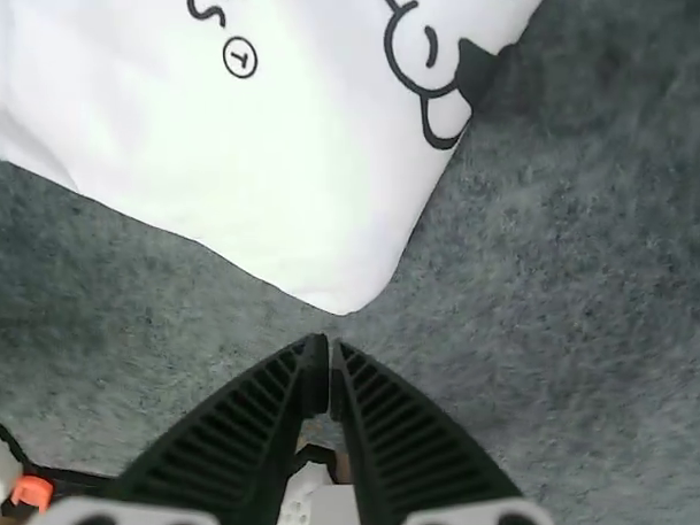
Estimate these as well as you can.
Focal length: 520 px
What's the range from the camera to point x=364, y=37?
17.9 cm

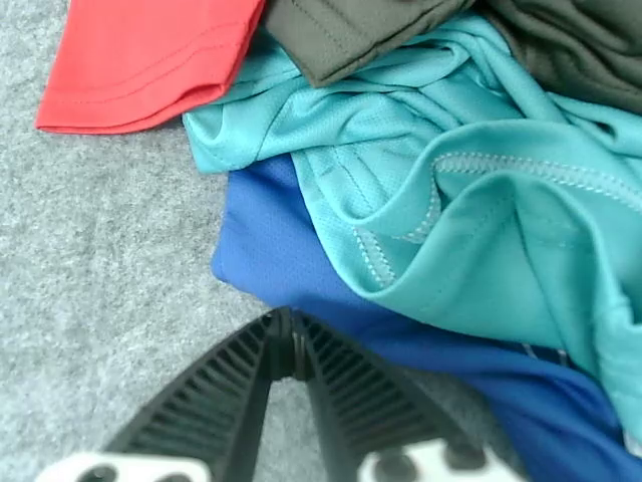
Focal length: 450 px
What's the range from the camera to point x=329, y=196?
15.0 cm

